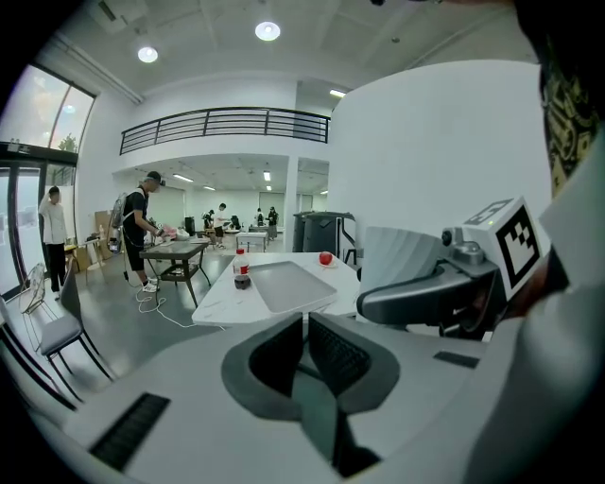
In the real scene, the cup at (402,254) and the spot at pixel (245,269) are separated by 50.6 centimetres, point to point.
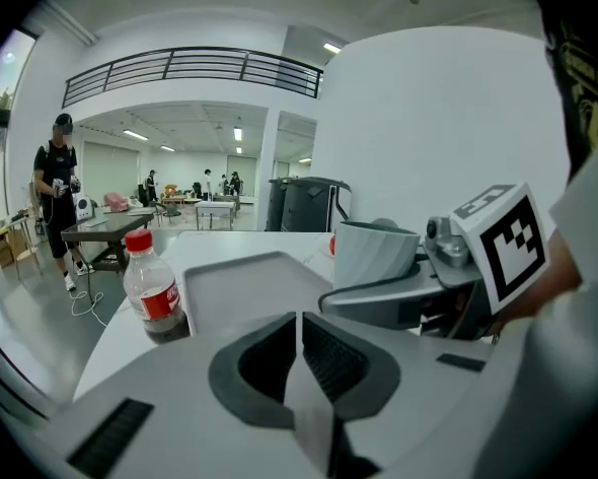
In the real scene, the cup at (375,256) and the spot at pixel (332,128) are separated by 271.0 centimetres, point to point.
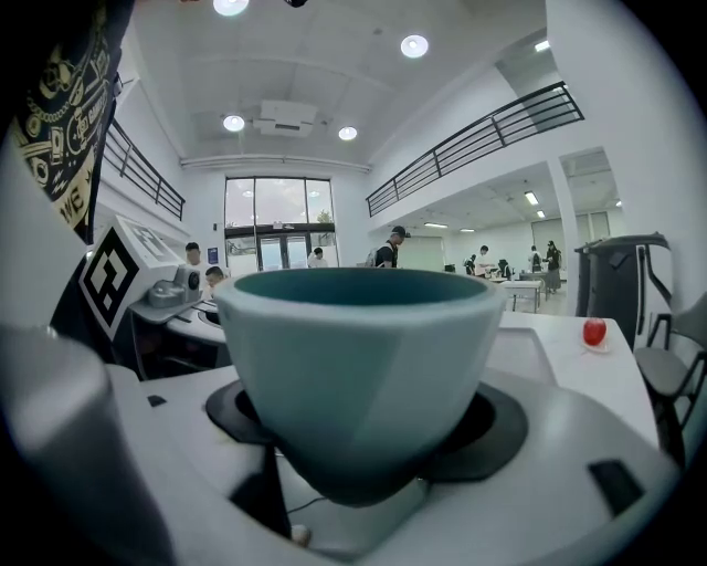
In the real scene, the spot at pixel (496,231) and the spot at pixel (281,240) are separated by 765.1 centimetres, point to point.
